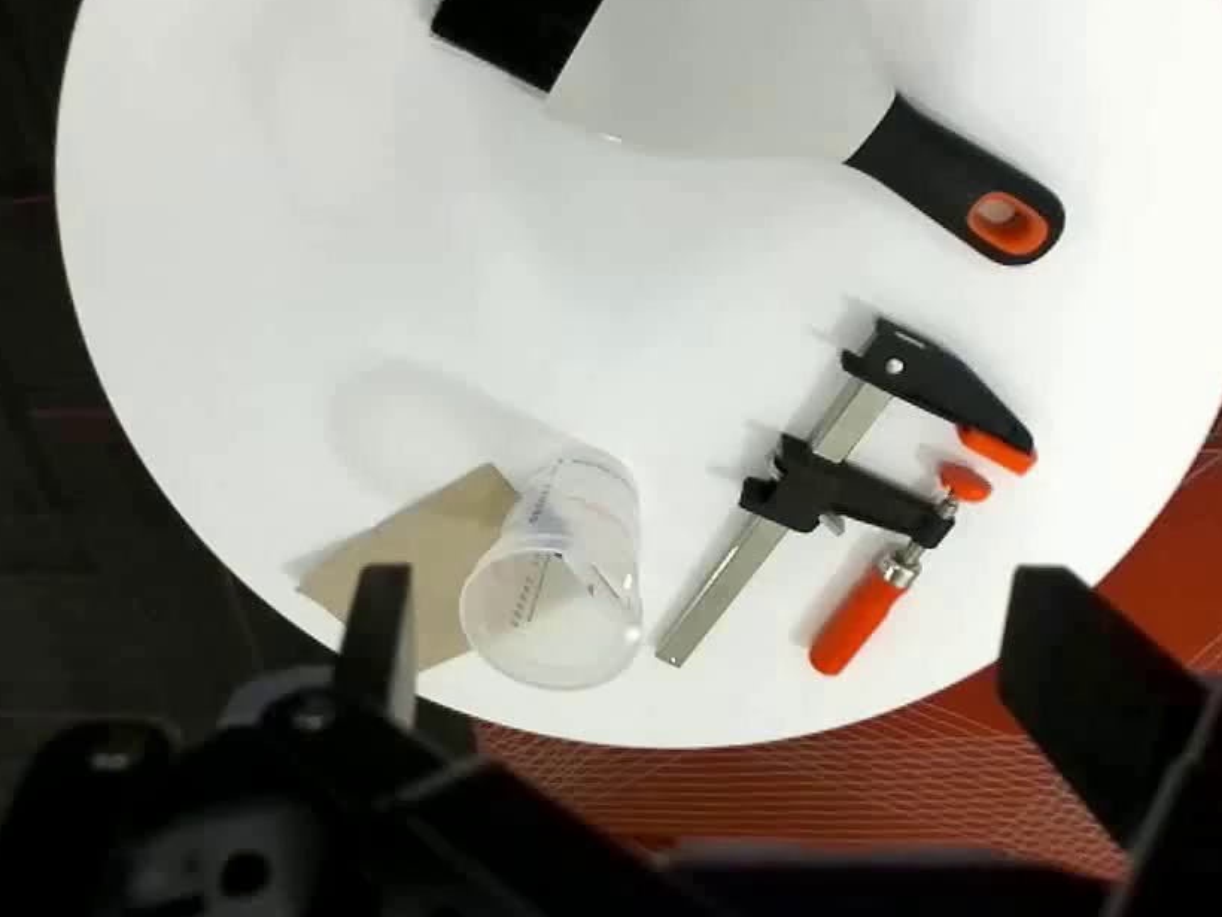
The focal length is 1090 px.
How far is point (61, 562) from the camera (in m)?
1.757
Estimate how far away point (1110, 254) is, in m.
0.506
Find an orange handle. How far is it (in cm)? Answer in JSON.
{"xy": [871, 600], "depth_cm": 62.5}
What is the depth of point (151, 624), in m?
1.795
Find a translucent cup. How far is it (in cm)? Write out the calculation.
Position in the image: (546, 600)
Edge pixels: (546, 463), (552, 685)
Apparent span = √((552 − 546)² + (685 − 463)²) = 222 px
Real span ≈ 12.2 cm
Depth = focal length × real span ÷ apparent span = 1090 × 12.2 ÷ 222 = 59.9 cm
